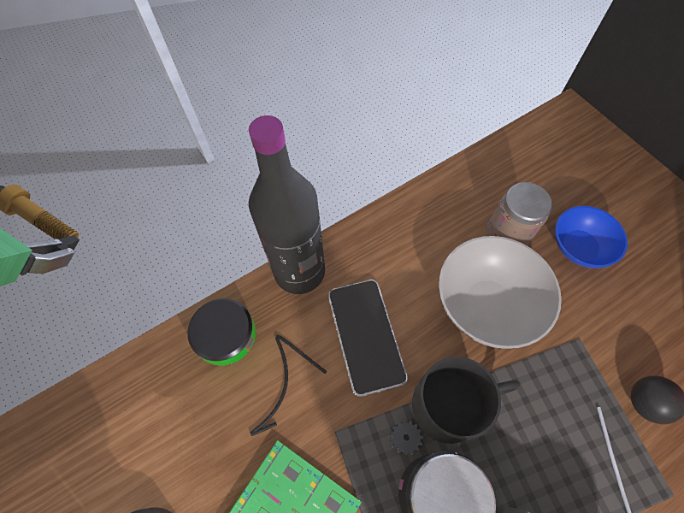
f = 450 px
camera range to the gear at 411,434: 55.4 centimetres.
closer: the jar at 521,213 or the bolt at 32,213: The bolt.
the jar at 521,213 / pixel 563,224 distance: 12.9 centimetres.
depth reading for the phone at 367,338: 60.9 centimetres.
Distance (the bolt at 32,213, the phone at 367,338): 41.2 centimetres.
